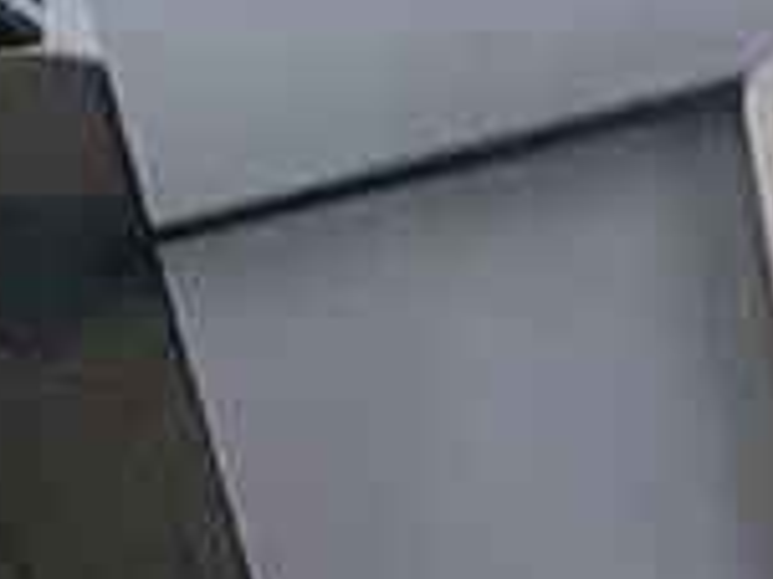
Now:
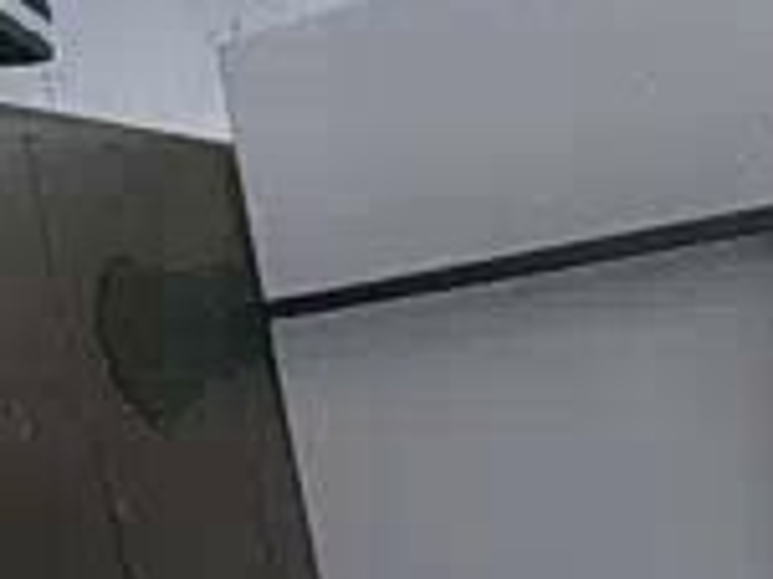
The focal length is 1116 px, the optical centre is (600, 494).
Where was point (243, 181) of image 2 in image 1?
[116, 99]
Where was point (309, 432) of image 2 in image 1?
[209, 365]
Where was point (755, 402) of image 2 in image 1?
[661, 310]
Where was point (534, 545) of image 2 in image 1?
[446, 473]
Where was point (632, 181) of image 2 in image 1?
[519, 76]
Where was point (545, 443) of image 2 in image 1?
[448, 365]
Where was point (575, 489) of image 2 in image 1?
[483, 412]
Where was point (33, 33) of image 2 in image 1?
on the gripper
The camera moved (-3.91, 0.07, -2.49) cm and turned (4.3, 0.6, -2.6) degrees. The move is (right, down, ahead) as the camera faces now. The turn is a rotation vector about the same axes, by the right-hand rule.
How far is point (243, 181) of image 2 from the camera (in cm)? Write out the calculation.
In image 1: (116, 99)
Lens distortion: small
Without the rotation = (116, 99) rotated by (-4.3, -0.6, 2.6) degrees = (130, 168)
Parallax in x = 130 - 243 = -113 px
Pixels from centre = 130 - 600 = -470 px
Depth = (focal length * move right - pixels from centre * move ahead) / parallax = (1116 * (-3.91) - (-470) * (-2.49)) / (-113) = (-4363.56 - 1170.3) / (-113) = -5533.86 / (-113) = 49.0 cm
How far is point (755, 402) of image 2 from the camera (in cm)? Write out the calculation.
In image 1: (661, 310)
Lens distortion: small
Without the rotation = (661, 310) rotated by (-4.3, -0.6, 2.6) degrees = (655, 398)
Parallax in x = 655 - 755 = -100 px
Pixels from centre = 655 - 600 = 55 px
Depth = (focal length * move right - pixels from centre * move ahead) / parallax = (1116 * (-3.91) - 55 * (-2.49)) / (-100) = (-4363.56 - (-136.95)) / (-100) = -4226.61 / (-100) = 42.3 cm
